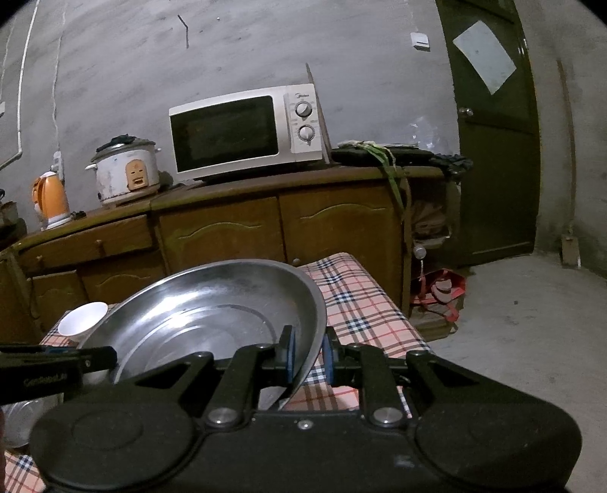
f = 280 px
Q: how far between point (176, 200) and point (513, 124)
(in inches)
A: It's about 77.7 inches.
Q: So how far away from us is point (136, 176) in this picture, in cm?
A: Looks like 87.9 centimeters.
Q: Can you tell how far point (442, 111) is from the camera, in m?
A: Roughly 1.186 meters.
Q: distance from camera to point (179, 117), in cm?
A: It's about 73.6 centimeters away.
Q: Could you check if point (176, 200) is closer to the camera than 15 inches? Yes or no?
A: No
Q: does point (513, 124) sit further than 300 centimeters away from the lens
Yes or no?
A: No
